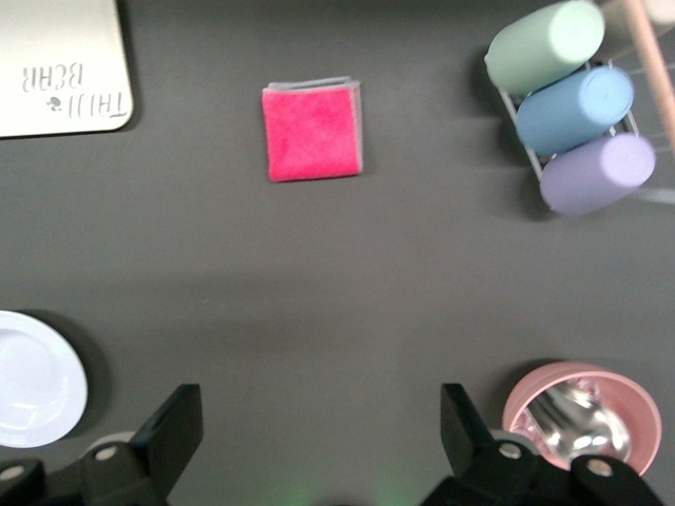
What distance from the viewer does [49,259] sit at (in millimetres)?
584

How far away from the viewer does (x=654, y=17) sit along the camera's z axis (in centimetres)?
36.0

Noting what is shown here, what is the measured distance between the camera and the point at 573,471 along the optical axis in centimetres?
9.7

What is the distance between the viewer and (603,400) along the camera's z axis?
56.6 centimetres

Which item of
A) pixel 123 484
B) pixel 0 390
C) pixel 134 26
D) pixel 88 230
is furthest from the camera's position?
pixel 0 390

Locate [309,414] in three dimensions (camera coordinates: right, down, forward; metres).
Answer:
(-0.048, 0.247, 0.626)

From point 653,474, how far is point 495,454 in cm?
75.1

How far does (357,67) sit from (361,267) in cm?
26.1

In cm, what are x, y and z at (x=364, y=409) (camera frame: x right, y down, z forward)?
(3.6, 23.7, 62.2)

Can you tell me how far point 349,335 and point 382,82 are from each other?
0.349m

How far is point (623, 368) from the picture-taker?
1.957 ft

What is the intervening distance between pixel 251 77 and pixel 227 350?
384mm

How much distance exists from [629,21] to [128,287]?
0.660m

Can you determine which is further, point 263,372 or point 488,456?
point 263,372

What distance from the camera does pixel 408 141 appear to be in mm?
533

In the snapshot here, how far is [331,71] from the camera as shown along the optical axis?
51.6 centimetres

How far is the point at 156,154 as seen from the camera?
54.5 centimetres

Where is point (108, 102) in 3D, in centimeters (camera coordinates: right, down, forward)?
(-30.3, -19.8, 52.7)

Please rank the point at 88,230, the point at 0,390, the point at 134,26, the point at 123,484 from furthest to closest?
the point at 0,390, the point at 88,230, the point at 134,26, the point at 123,484

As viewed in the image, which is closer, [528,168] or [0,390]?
[528,168]

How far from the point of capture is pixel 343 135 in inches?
20.31

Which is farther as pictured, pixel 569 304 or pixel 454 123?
pixel 569 304

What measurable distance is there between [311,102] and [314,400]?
426 millimetres
